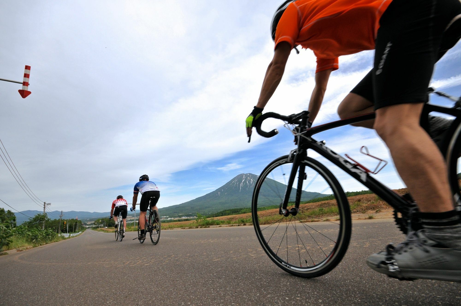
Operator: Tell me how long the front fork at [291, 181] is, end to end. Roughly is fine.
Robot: 0.4 metres
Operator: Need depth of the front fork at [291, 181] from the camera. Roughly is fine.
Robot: 1.6 metres
